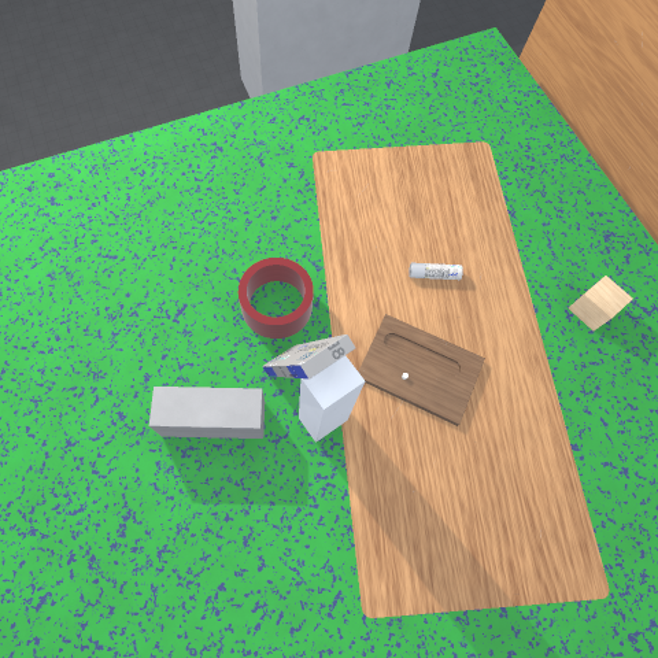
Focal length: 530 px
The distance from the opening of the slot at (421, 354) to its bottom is 0.4 cm.
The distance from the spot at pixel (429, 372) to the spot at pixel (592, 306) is 23.1 cm.
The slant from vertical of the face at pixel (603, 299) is 89°.
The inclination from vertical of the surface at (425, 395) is 90°.
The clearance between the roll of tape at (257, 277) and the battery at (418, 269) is 14.2 cm.
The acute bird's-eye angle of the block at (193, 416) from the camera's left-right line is 0°.
